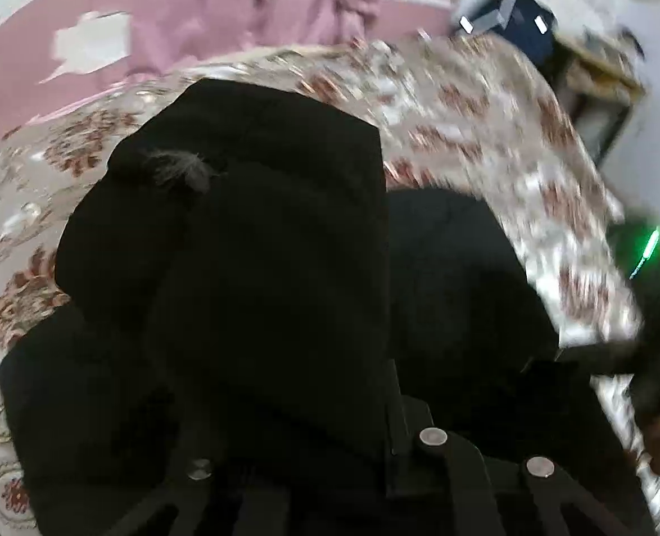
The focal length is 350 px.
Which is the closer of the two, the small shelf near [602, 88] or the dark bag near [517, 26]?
the dark bag

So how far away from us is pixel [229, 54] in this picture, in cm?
74.7 cm

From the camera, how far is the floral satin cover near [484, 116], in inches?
29.8 in

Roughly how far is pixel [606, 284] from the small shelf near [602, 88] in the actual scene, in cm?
119.1 cm

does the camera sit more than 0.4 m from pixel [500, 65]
yep

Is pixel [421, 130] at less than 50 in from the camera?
yep

